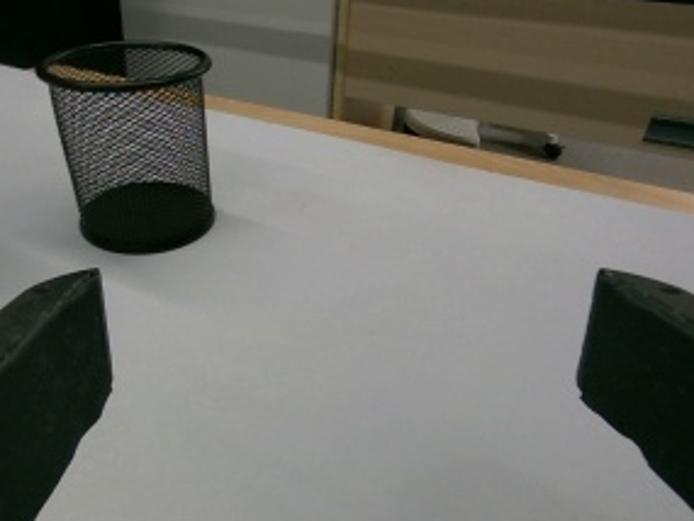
The width across the pen cup works out to seven centimetres.
From where the picture was taken, the pen cup is about twenty-five centimetres away.
Lengthwise, the pen cup comes in at around thirteen centimetres.
